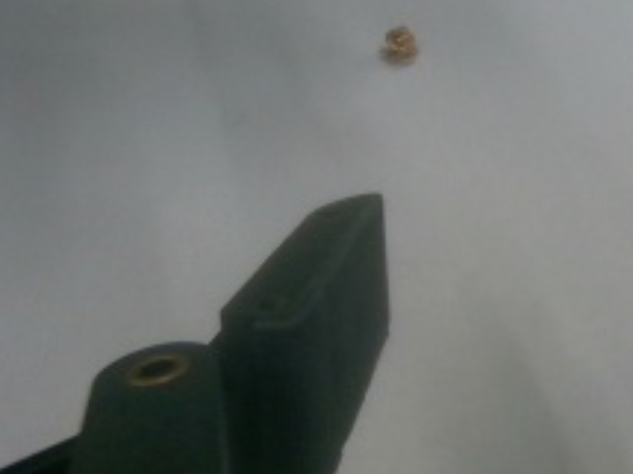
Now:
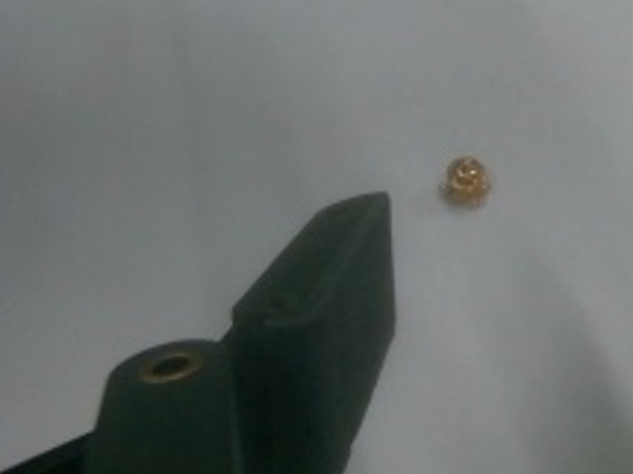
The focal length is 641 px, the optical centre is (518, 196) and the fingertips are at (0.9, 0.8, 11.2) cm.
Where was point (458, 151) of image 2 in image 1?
[394, 25]
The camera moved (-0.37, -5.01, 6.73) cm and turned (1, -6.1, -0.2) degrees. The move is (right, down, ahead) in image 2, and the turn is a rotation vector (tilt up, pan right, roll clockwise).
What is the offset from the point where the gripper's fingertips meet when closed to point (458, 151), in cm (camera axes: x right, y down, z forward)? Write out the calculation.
In image 1: (394, 25)
Lens distortion: small
Without the rotation = (394, 25) rotated by (-1, 6.1, 0.2) degrees = (465, 39)
Disparity in y = 39 − 151 = -112 px
Pixels from centre = 39 − 196 = -157 px
Depth = (focal length × move down − pixels from centre × move ahead) / disparity = (641 × (-5.01) − (-157) × 6.73) / (-112) = (-3211.41 − (-1056.61)) / (-112) = -2154.8 / (-112) = 19.2 cm
Right of the camera = (x − centre x) × depth / focal length = (458 − 518) × 19.2 / 641 = -1.8 cm
Down from the camera = (y − centre y) × depth / focal length = (151 − 196) × 19.2 / 641 = -1.3 cm
Offset = (right, down, depth) − fingertips = (-1.8, -1.3, 19.2) − (0.9, 0.8, 11.2) = (-2.7, -2.1, 8.0) cm
If I closed now, would that point be between the fingertips? no
